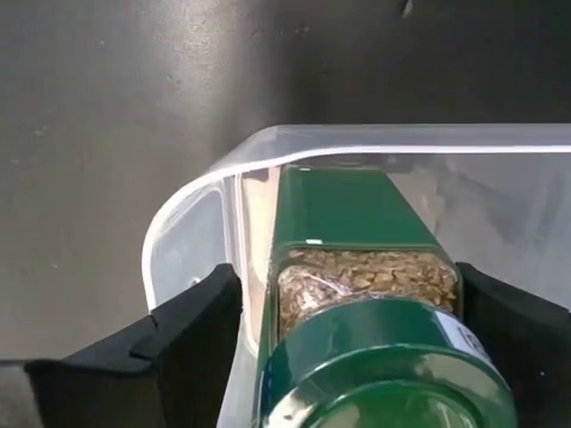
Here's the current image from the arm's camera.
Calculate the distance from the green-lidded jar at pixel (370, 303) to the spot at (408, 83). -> 10.6 centimetres.
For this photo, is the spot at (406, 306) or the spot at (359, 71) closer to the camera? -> The spot at (406, 306).
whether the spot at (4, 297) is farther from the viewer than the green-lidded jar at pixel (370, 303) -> Yes.
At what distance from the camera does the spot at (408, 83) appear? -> 14.7 centimetres.
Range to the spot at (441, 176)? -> 16.0 centimetres.
